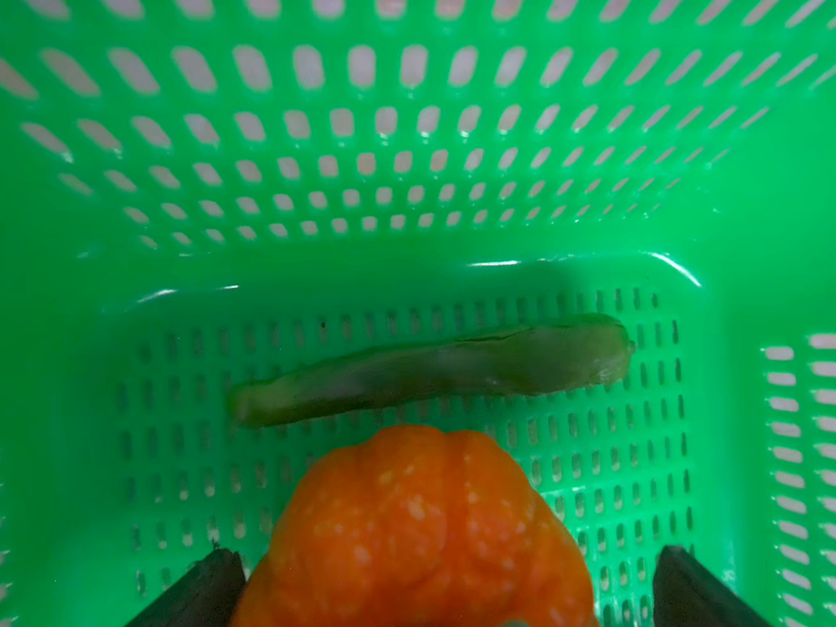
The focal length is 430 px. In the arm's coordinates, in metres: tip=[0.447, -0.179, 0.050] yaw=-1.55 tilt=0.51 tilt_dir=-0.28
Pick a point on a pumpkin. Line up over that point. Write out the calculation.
Pumpkin: pixel (420, 559)
Where the gripper would land: (439, 579)
Error right in the picture ~ -0.006 m
Error up in the picture ~ 0.013 m
Picture right, in the arm's axes = (cos(yaw), sin(yaw)) = (cos(-1.55), sin(-1.55)) = (0.021, -1.000)
Picture up, in the arm's axes = (-sin(yaw), cos(yaw)) = (1.000, 0.021)
Move = error right * picture right + error up * picture up = -0.006 * (0.021, -1.000) + 0.013 * (1.000, 0.021) = (0.013, 0.006) m
New position = tip + move = (0.447, -0.179) + (0.013, 0.006) = (0.460, -0.173) m
Distance to move = sqrt(0.013**2 + 0.006**2) = 0.014 m
Lined up before the move (within 0.02 m)? 0.014 < 0.02, so yes
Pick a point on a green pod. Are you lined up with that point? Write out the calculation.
Green pod: pixel (570, 353)
Where the gripper would land: (439, 579)
Error right in the picture ~ 0.039 m
Error up in the picture ~ 0.045 m
Picture right, in the arm's axes = (cos(yaw), sin(yaw)) = (cos(-1.55), sin(-1.55)) = (0.021, -1.000)
Picture up, in the arm's axes = (-sin(yaw), cos(yaw)) = (1.000, 0.021)
Move = error right * picture right + error up * picture up = 0.039 * (0.021, -1.000) + 0.045 * (1.000, 0.021) = (0.046, -0.038) m
New position = tip + move = (0.447, -0.179) + (0.046, -0.038) = (0.493, -0.217) m
Distance to move = sqrt(0.046**2 + (-0.038)**2) = 0.060 m
Lined up (within 0.02 m)? 0.060 >= 0.02, so no
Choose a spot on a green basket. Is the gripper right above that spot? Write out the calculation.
Green basket: pixel (168, 182)
Where the gripper would land: (439, 579)
Error right in the picture ~ -0.050 m
Error up in the picture ~ 0.076 m
Picture right, in the arm's axes = (cos(yaw), sin(yaw)) = (cos(-1.55), sin(-1.55)) = (0.021, -1.000)
Picture up, in the arm's axes = (-sin(yaw), cos(yaw)) = (1.000, 0.021)
Move = error right * picture right + error up * picture up = -0.050 * (0.021, -1.000) + 0.076 * (1.000, 0.021) = (0.075, 0.052) m
New position = tip + move = (0.447, -0.179) + (0.075, 0.052) = (0.522, -0.127) m
Distance to move = sqrt(0.075**2 + 0.052**2) = 0.091 m
Lined up (within 0.02 m)? 0.091 >= 0.02, so no
